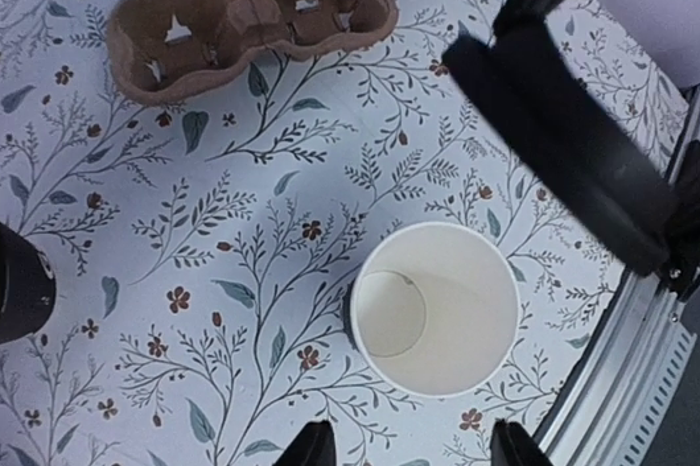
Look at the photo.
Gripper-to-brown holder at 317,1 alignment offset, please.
83mm to the left / 100mm up
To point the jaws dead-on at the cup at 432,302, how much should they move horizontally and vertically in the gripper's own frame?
13mm to the right / 104mm down
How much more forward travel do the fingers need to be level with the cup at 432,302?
194mm
